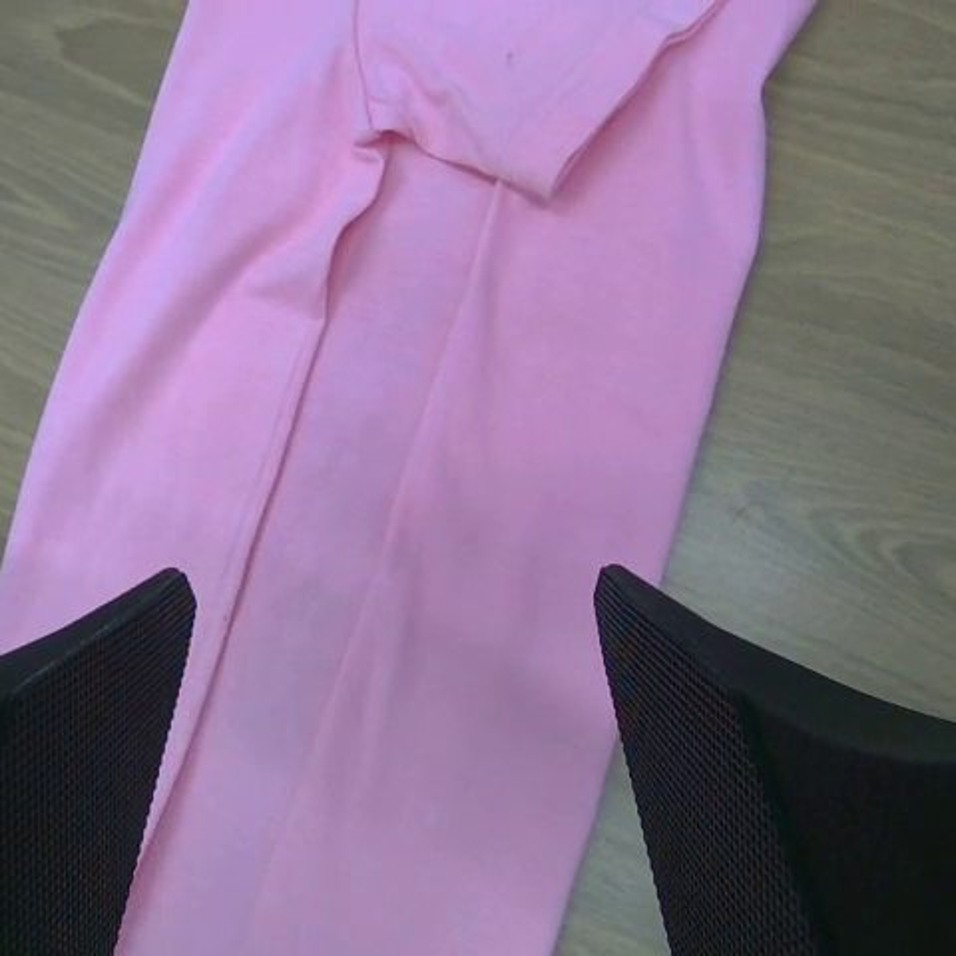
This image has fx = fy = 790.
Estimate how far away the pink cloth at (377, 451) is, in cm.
30.5
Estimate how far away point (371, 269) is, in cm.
29.6
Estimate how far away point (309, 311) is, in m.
0.30
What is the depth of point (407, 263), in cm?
29.3
